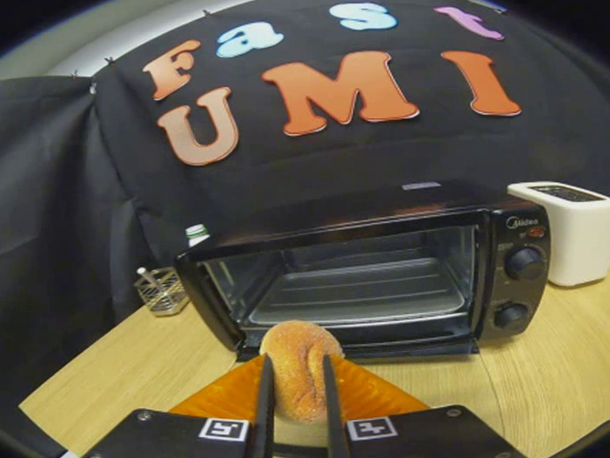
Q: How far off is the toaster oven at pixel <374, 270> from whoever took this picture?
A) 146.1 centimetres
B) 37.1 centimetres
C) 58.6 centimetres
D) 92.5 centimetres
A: B
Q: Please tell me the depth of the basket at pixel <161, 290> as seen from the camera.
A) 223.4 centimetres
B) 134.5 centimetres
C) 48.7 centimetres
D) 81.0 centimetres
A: C
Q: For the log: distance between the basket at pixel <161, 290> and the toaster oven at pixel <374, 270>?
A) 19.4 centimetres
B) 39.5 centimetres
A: B
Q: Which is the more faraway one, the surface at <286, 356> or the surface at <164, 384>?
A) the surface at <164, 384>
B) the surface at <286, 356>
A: A
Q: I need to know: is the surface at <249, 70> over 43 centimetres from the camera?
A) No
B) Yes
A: B
